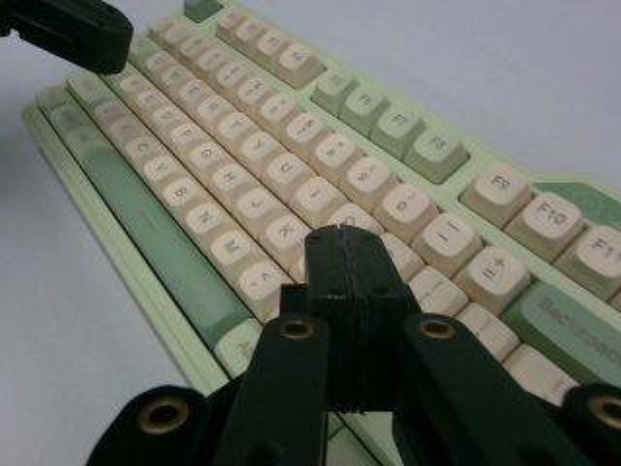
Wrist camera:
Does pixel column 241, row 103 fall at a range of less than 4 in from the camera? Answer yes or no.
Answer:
no
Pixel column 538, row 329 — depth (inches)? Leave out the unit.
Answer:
4.8
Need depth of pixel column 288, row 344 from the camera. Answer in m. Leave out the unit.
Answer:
0.064
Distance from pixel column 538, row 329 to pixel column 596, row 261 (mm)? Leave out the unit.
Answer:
29
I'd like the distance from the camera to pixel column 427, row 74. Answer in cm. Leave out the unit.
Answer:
24.0
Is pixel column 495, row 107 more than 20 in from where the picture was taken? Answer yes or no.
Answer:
no
